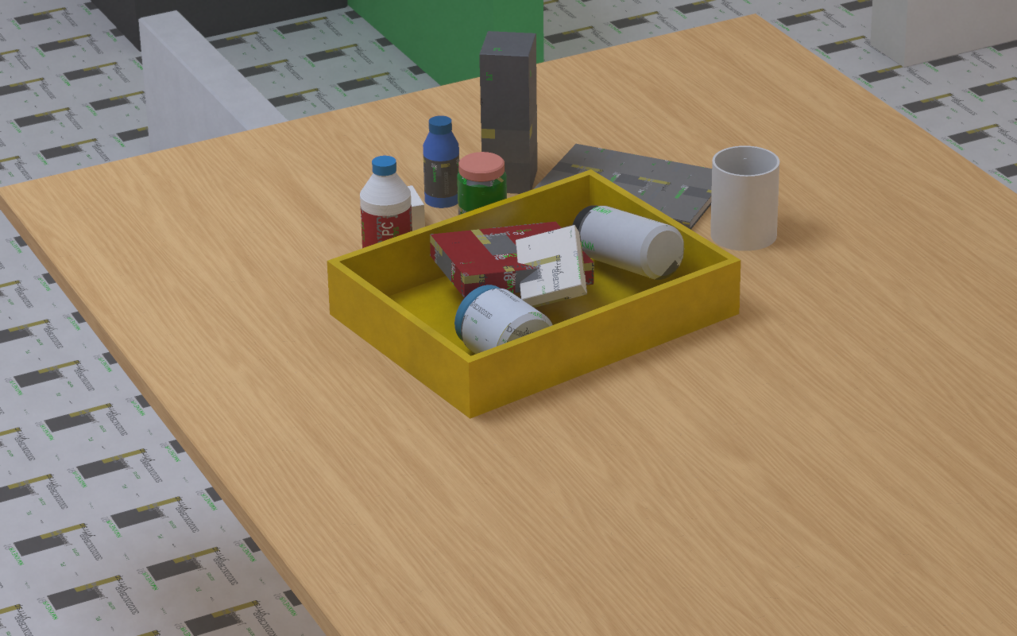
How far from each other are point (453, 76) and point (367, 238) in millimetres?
2043

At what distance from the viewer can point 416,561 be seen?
303.4 centimetres

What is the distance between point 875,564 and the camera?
3.018 metres

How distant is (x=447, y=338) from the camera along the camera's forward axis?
343.2 cm

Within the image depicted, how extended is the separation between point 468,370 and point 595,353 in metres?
0.185

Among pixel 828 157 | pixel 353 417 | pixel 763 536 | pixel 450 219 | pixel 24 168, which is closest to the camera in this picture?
pixel 763 536

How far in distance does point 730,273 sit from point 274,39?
8.413ft

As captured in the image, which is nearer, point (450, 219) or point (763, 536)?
point (763, 536)

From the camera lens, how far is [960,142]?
5387mm

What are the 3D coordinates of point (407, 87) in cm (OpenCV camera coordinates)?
(-20.0, -45.5, 563.3)

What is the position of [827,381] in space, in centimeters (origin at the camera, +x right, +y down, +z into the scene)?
(37.3, 7.5, 333.8)

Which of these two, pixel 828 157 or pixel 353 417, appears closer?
pixel 353 417

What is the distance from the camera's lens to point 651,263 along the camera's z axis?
3.451 meters

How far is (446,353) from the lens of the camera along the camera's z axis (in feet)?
10.757

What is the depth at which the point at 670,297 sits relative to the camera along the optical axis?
339.4 centimetres

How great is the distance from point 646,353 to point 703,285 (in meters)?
0.108

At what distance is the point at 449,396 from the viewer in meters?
3.304
